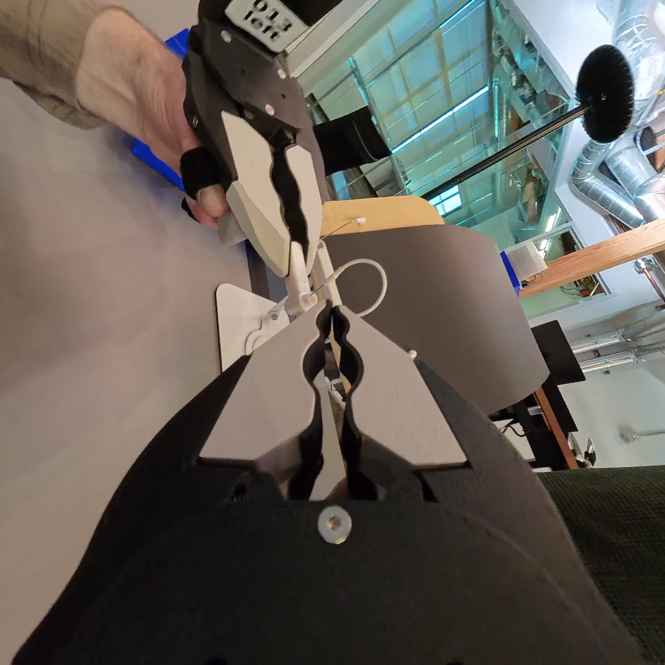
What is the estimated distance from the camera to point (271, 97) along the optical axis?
18.0 centimetres

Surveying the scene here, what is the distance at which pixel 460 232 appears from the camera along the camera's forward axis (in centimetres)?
46.3

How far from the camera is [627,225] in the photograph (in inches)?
106.99

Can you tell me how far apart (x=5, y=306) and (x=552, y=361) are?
1851 millimetres

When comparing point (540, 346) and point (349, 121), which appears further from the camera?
point (540, 346)

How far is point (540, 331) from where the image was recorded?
1.465 meters

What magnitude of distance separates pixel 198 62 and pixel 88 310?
23.9 centimetres

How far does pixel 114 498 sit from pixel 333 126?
127.2 cm

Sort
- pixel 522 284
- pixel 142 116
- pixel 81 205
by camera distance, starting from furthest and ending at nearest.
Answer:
pixel 522 284
pixel 81 205
pixel 142 116

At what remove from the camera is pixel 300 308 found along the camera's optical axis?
0.168 m

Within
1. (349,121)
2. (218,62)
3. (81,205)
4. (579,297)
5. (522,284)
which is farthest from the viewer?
(579,297)

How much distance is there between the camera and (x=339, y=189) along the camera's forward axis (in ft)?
13.628

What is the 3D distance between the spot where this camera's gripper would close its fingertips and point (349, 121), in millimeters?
1178

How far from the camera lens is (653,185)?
2148 millimetres

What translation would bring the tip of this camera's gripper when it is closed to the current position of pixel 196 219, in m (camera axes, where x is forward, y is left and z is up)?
(0.082, 0.115, 0.081)

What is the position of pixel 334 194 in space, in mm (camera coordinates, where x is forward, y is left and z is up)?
(3905, -32, 1937)

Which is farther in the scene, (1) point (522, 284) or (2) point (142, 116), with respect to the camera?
(1) point (522, 284)

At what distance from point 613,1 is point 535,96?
200.2 cm

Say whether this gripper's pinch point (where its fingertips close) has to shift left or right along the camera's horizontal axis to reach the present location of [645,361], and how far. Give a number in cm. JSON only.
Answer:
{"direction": "right", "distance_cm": 361.6}

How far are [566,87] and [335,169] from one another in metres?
2.609

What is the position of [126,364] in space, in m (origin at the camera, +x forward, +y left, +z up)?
(0.283, 0.208, -0.032)

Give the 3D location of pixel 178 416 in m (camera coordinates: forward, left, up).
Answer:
(0.074, 0.041, -0.022)

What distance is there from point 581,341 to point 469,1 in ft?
16.723

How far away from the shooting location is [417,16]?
408.5 cm

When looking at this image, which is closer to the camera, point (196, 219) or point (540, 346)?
point (196, 219)

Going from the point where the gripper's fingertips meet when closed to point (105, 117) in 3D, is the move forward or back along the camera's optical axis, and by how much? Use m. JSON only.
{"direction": "forward", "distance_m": 0.063}

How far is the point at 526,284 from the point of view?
56.21 inches
